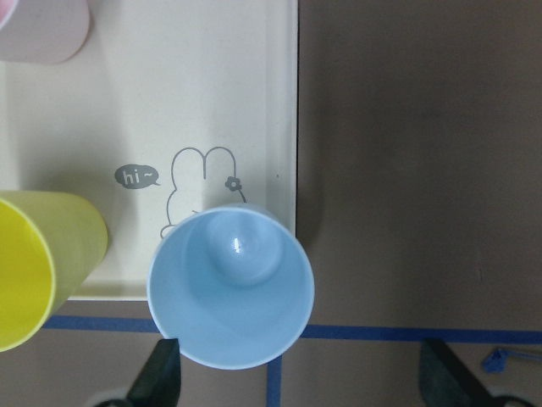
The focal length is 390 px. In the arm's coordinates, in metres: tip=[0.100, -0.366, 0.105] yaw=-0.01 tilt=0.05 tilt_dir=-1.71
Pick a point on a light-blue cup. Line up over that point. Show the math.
Light-blue cup: pixel (230, 287)
Where the gripper would land: (300, 320)
Error right in the picture ≈ -0.040 m
Error up in the picture ≈ -0.007 m (as if seen from straight overhead; perspective puts the point's pixel above the landing spot)
Picture right, in the arm's axes = (cos(yaw), sin(yaw)) = (cos(-0.01), sin(-0.01)) = (1.000, -0.010)
Picture up, in the arm's axes = (-sin(yaw), cos(yaw)) = (0.010, 1.000)
Move = error right · picture right + error up · picture up = -0.040 · (1.000, -0.010) + (-0.007) · (0.010, 1.000) = (-0.040, -0.007) m
Goal = tip + move = (0.100, -0.366) + (-0.040, -0.007) = (0.060, -0.373) m
Distance to move = √((-0.040)² + (-0.007)²) = 0.041 m
Lined up before moving (within 0.02 m)? 0.041 ≥ 0.02, so no
